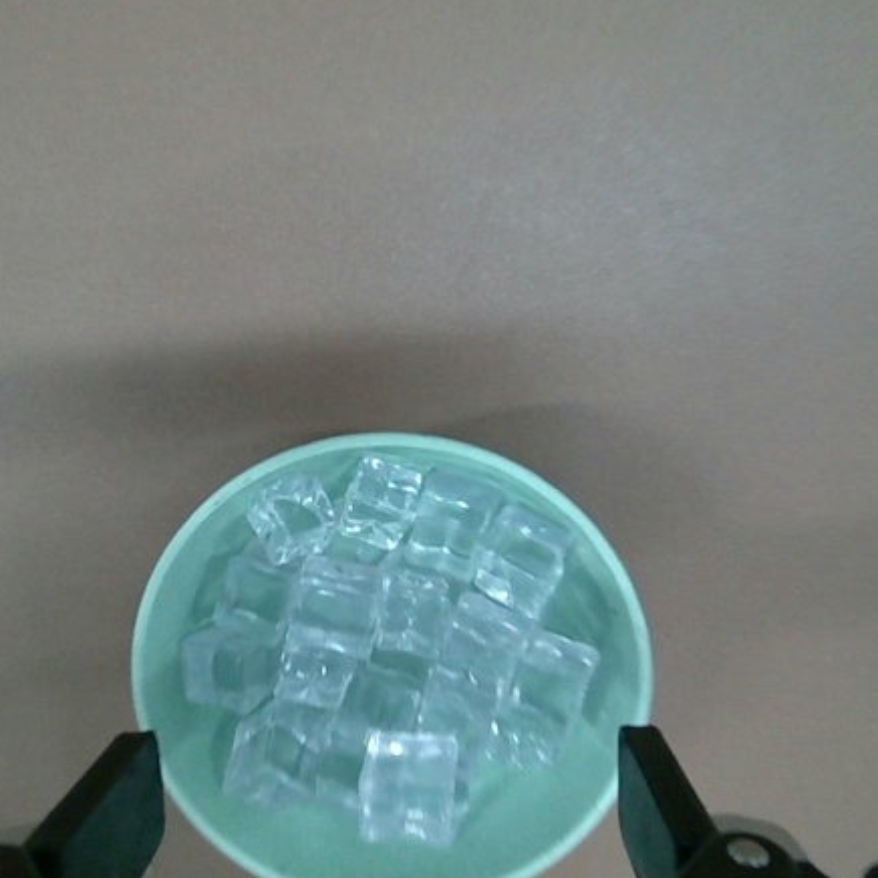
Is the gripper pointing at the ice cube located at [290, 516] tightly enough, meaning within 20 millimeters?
no
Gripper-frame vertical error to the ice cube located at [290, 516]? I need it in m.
The gripper should go 0.038 meters up.
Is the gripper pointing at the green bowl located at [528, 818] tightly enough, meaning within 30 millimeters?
no
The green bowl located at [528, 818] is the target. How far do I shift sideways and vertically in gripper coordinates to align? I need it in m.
Move 0.036 meters right and 0.049 meters down.
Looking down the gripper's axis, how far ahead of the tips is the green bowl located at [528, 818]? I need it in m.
0.051 meters or so.
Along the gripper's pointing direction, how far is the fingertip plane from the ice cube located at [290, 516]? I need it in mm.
Around 57 millimeters forward.
